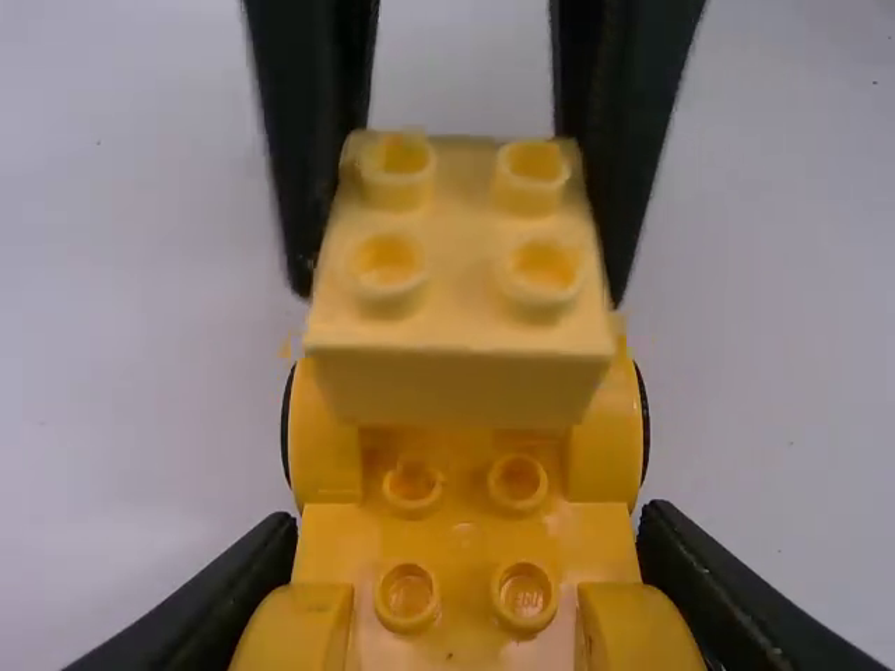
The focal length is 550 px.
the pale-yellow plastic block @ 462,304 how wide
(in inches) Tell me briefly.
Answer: The physical width of the pale-yellow plastic block @ 462,304 comes out to 1.3 in.
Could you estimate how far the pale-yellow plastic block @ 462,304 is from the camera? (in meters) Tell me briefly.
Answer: The z-distance from the camera to the pale-yellow plastic block @ 462,304 is 0.059 m.
